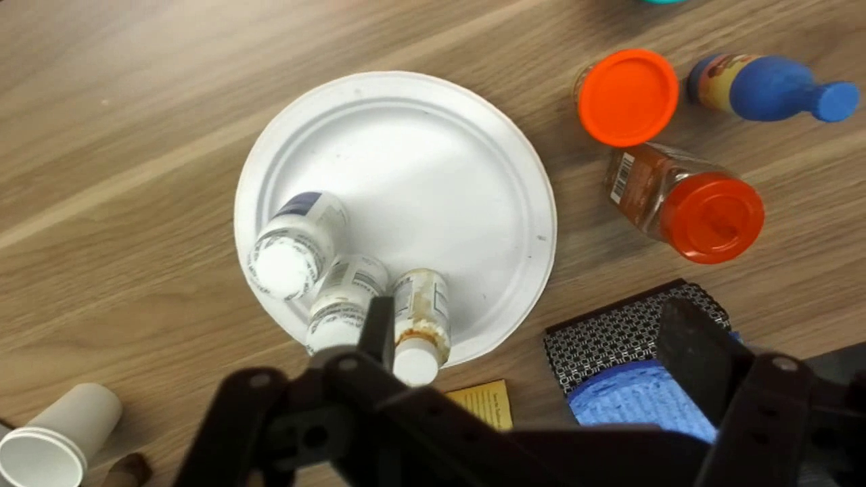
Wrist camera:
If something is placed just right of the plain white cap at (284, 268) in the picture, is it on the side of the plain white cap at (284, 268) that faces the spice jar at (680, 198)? yes
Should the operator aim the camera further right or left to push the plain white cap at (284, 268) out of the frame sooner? right
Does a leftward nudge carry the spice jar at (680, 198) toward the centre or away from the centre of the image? toward the centre
